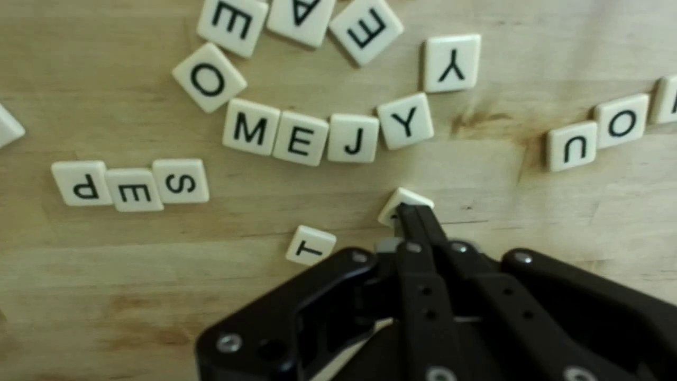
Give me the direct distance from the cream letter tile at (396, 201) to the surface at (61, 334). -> roughly 18.6 cm
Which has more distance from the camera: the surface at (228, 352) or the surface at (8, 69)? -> the surface at (8, 69)
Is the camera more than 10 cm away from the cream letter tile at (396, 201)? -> yes
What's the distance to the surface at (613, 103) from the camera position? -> roughly 15.3 cm
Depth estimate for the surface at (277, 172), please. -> roughly 16.0 cm
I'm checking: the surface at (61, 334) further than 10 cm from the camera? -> yes
